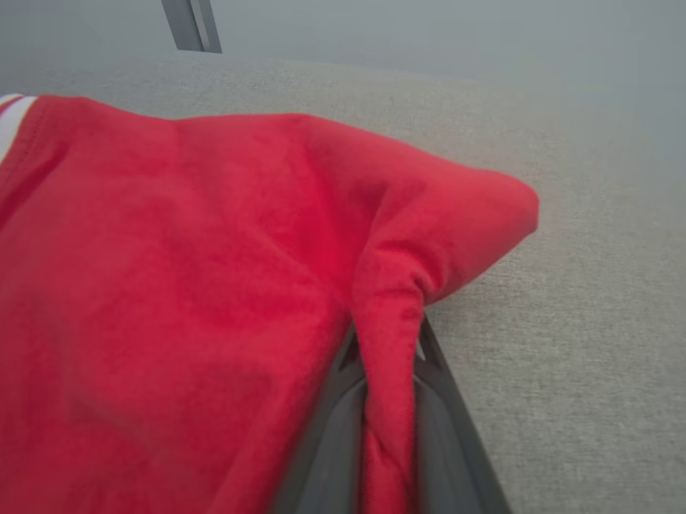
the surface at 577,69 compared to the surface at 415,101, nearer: surface at 415,101
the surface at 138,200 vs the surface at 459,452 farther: surface at 138,200
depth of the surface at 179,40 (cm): 60.2
